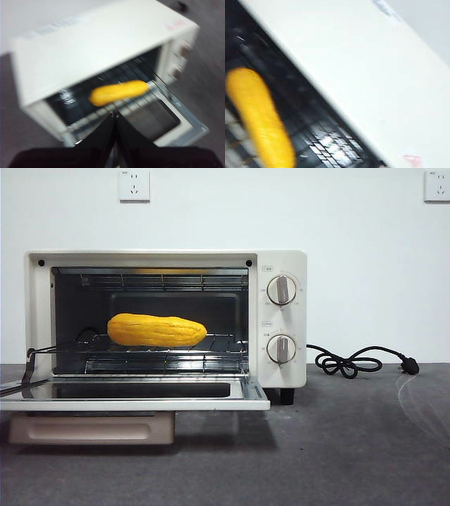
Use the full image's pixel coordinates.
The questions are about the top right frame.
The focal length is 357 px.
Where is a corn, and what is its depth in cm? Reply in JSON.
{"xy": [261, 131], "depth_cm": 36.9}
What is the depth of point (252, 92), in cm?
38.1
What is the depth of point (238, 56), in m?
0.516
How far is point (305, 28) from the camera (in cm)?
34.9
